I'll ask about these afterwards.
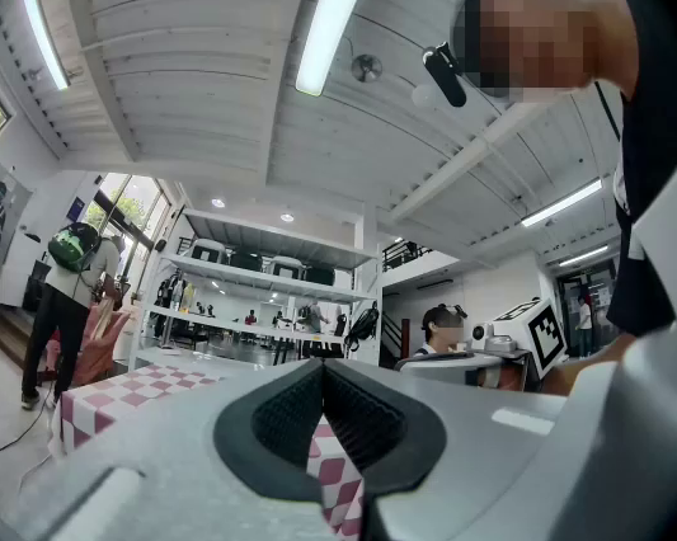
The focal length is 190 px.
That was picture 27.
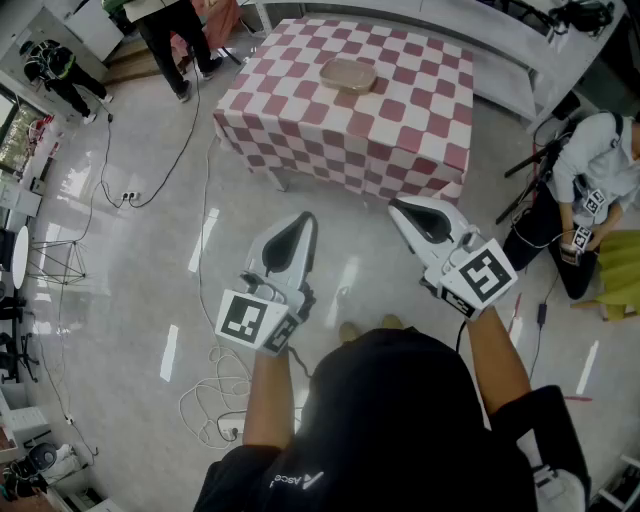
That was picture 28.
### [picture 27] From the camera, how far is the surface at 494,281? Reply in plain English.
The distance between the camera and the surface at 494,281 comes out to 13 feet.

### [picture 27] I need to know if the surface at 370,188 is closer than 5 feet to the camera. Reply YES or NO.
NO.

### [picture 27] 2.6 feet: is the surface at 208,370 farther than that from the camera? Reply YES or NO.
YES.

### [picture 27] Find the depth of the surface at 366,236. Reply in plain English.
Seen from the camera, the surface at 366,236 lies at a depth of 8 feet.

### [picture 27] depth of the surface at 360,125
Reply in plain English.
From where the picture was taken, the surface at 360,125 is about 5 feet away.

